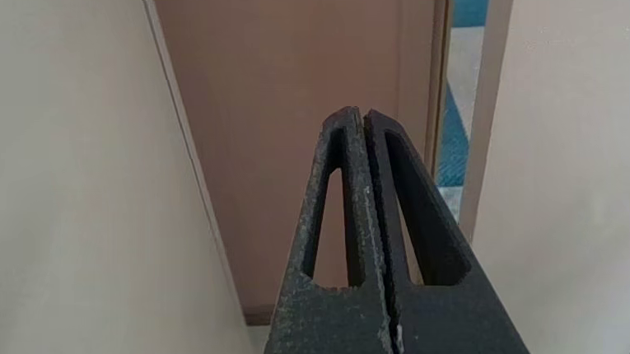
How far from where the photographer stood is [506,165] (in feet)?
1.950

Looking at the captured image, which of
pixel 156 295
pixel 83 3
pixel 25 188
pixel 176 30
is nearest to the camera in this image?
pixel 25 188

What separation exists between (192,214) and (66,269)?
0.289 m

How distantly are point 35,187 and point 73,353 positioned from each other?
0.373 ft

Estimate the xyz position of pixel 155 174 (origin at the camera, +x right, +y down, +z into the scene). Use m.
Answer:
(-0.156, -0.003, 0.522)

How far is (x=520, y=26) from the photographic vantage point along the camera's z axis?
1.619ft

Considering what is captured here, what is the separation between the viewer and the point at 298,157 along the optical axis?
817 millimetres

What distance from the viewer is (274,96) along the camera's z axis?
748 mm

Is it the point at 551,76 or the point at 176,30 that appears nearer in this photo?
the point at 551,76

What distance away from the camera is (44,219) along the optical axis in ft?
1.069

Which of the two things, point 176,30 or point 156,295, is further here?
point 176,30

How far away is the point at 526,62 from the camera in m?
0.517

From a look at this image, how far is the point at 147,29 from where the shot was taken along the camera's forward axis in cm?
52.9

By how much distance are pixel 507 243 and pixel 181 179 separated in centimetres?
40.6

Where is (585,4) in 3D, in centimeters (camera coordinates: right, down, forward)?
(25.1, -16.0, 48.2)

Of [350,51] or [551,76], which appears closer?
[551,76]

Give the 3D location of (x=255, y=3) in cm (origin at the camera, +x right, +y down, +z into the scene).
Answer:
(-7.4, -21.9, 65.9)

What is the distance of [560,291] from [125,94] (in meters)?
0.615

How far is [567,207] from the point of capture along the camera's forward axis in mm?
636

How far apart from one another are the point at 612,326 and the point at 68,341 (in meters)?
0.747

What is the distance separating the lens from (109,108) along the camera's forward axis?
43.0 centimetres

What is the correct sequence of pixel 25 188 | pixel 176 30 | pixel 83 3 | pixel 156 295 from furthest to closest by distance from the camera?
pixel 176 30
pixel 156 295
pixel 83 3
pixel 25 188

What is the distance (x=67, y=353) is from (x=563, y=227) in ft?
1.848
